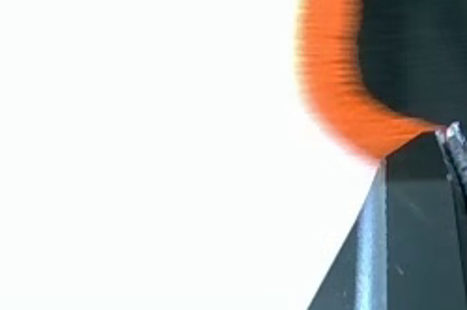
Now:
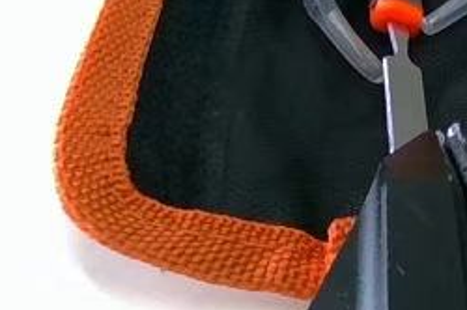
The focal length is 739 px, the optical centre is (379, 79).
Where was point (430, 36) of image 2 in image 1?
out of view
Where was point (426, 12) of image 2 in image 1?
out of view
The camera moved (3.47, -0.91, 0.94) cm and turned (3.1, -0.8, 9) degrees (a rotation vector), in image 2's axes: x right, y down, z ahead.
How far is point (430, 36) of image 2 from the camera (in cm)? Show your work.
In image 1: out of view, so can't triangulate
Depth by eye: about 14.2 cm
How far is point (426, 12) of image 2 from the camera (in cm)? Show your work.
In image 1: out of view, so can't triangulate
Depth by eye: about 14.6 cm
